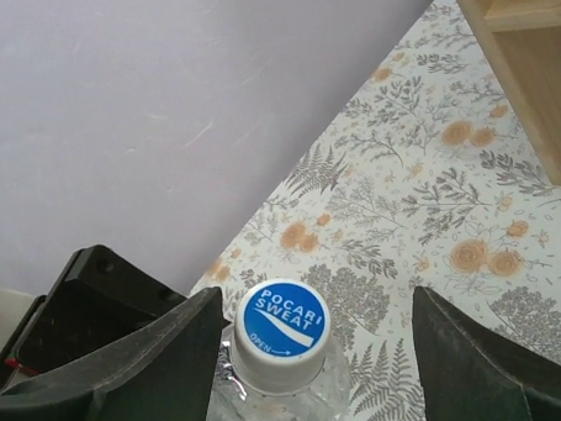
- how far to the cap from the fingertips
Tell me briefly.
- About 0.6 in.
